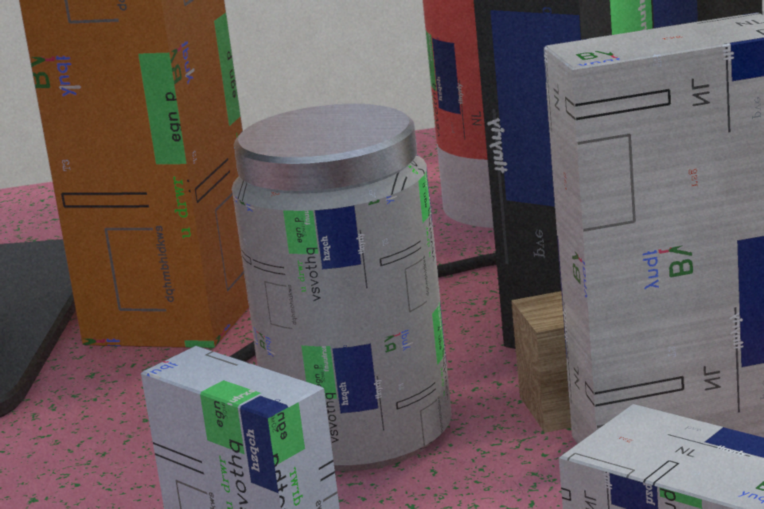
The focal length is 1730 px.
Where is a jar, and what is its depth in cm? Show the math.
Position in the image: (346, 273)
Endpoints: (318, 106), (370, 468)
Apparent size = sqrt((370 - 318)**2 + (468 - 106)**2) = 366 px
Real size ~ 15.2 cm
Depth = focal length * real size / apparent size = 1730 * 15.2 / 366 = 71.8 cm
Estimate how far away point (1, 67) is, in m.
3.290
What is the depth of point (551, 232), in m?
0.768
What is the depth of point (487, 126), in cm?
76.8
